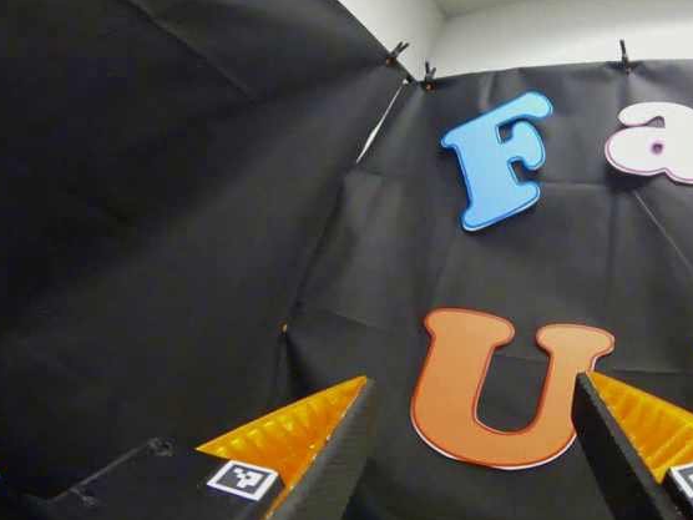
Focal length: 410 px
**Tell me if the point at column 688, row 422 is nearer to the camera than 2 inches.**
no

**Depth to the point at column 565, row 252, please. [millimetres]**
Around 569 millimetres.

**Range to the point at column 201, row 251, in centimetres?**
Somewhere near 70.9 centimetres.

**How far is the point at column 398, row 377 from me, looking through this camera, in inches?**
Looks like 24.5 inches.

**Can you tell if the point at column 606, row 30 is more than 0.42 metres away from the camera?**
yes

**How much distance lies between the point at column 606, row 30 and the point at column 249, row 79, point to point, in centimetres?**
roughly 102.9 centimetres

